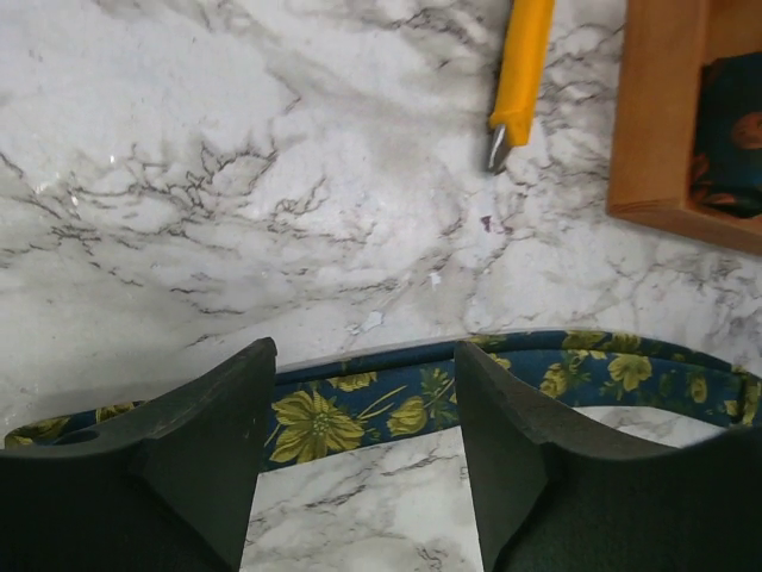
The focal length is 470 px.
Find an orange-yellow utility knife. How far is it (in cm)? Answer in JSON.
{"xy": [530, 23], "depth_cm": 23.9}
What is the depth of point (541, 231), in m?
0.278
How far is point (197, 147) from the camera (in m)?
0.183
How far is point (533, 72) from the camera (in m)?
0.242
